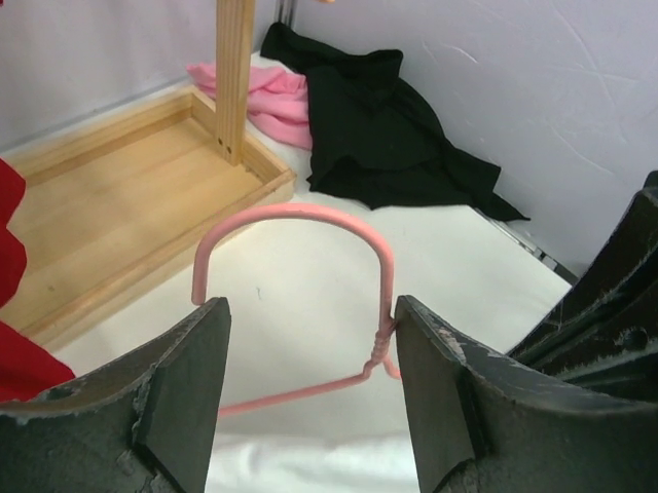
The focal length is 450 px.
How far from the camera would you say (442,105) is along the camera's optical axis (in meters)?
0.761

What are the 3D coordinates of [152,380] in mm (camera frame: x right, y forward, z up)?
(-32, 78, -24)

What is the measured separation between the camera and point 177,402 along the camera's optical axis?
3.55 inches

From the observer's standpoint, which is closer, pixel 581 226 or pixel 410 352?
pixel 410 352

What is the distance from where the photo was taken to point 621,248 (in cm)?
17.3

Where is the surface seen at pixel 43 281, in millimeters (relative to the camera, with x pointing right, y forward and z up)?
(-332, 504, -41)

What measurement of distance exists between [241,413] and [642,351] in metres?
0.395

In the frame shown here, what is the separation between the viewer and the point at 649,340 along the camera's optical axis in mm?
159

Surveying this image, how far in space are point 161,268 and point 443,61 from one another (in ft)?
1.766

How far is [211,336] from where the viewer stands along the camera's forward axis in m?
0.120

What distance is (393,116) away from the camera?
75.1cm

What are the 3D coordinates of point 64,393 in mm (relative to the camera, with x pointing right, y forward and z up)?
(-43, 71, -24)

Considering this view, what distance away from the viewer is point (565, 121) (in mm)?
641

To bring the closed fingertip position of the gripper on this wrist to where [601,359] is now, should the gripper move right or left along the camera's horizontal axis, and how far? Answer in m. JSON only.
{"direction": "right", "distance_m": 0.110}

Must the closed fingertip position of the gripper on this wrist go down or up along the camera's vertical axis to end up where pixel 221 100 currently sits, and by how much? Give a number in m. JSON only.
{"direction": "up", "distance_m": 0.218}

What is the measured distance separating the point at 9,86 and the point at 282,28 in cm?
48.7

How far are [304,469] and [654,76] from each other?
602 millimetres

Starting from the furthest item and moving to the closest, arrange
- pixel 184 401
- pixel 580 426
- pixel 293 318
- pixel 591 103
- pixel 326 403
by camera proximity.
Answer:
pixel 591 103 → pixel 293 318 → pixel 326 403 → pixel 184 401 → pixel 580 426

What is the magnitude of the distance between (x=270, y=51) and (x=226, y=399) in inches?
25.91

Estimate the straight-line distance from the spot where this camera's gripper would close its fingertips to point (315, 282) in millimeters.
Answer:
440

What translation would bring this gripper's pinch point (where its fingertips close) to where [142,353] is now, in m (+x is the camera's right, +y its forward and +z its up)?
(-0.034, -0.056, -0.004)

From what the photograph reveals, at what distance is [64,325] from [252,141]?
0.343 metres

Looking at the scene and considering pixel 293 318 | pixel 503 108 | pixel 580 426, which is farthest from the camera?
pixel 503 108

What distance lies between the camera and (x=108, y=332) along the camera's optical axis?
0.493 m

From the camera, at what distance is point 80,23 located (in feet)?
1.943

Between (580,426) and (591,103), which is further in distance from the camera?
(591,103)
